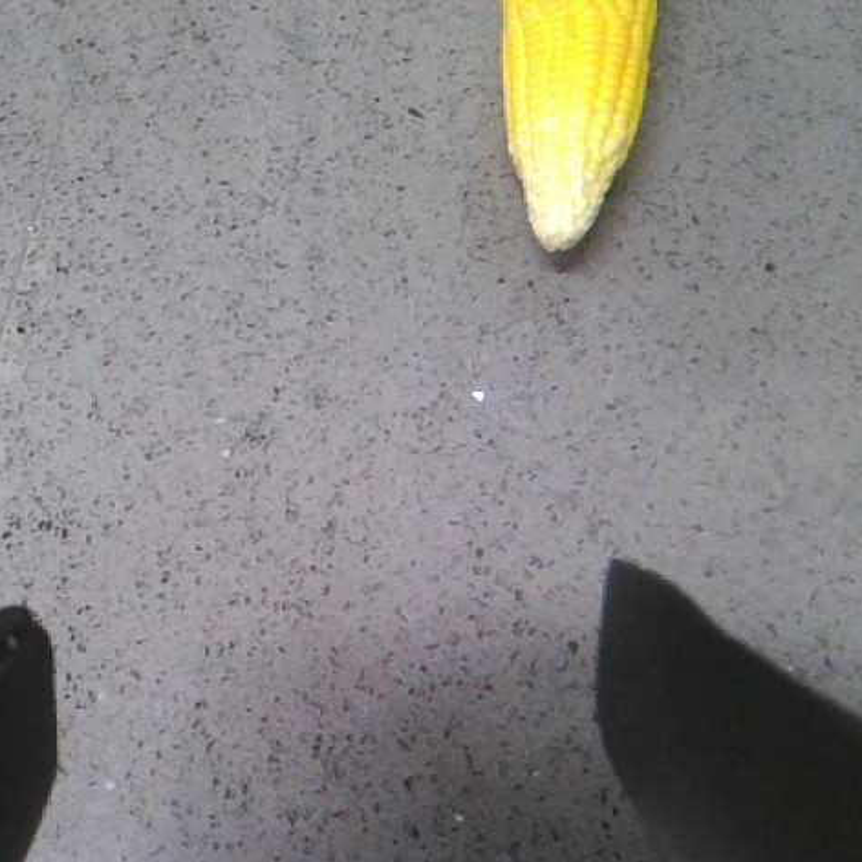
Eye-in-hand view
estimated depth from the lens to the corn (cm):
28
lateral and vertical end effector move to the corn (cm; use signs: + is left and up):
[-7, 8]
